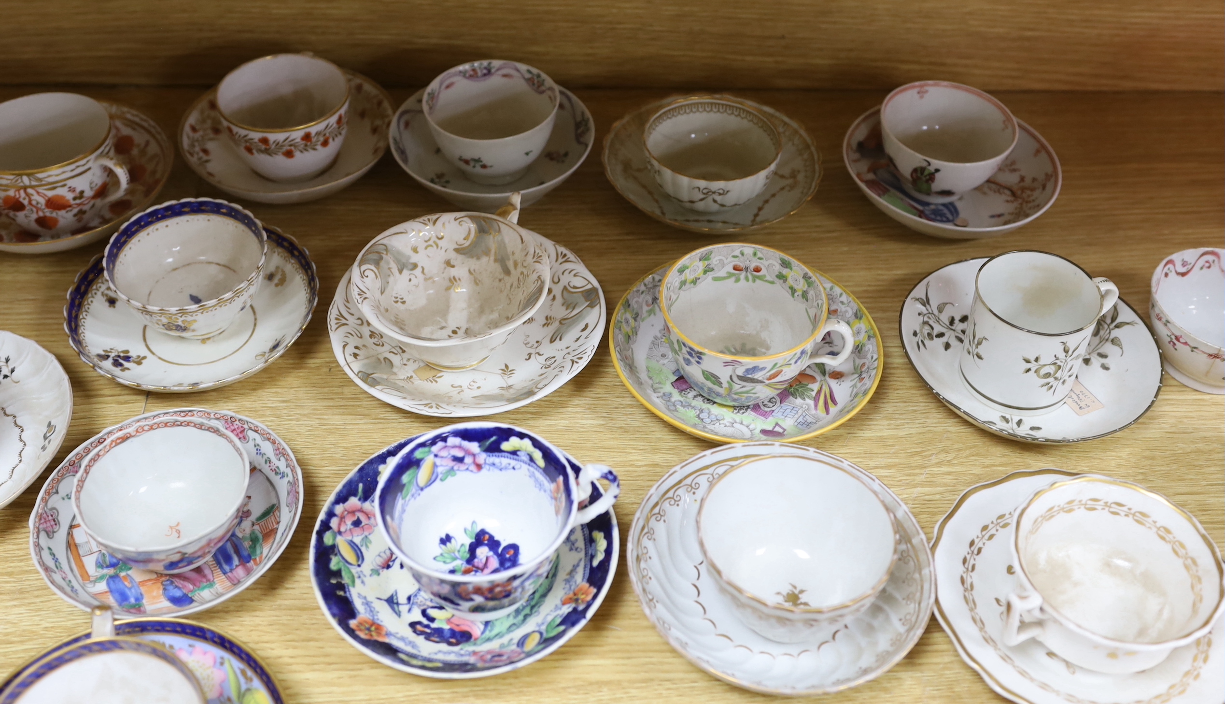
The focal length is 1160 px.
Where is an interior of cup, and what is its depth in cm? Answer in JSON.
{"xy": [796, 532], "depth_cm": 54.2}
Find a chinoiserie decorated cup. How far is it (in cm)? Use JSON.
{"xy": [485, 513], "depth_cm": 54.7}
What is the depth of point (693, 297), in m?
0.63
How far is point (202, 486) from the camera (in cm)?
56.0
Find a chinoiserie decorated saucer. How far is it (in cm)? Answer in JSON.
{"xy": [428, 624], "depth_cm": 51.7}
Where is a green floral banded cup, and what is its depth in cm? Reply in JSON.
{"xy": [745, 322], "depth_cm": 63.7}
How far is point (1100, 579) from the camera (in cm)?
52.6
